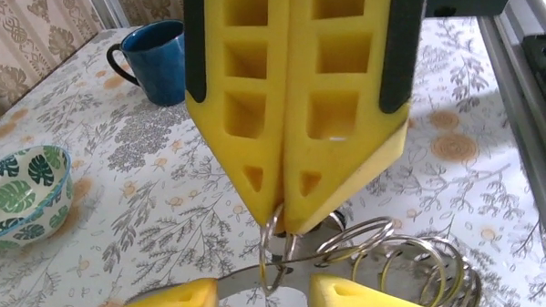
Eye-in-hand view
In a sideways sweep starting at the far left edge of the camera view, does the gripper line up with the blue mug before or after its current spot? Before
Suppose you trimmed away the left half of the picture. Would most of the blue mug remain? No
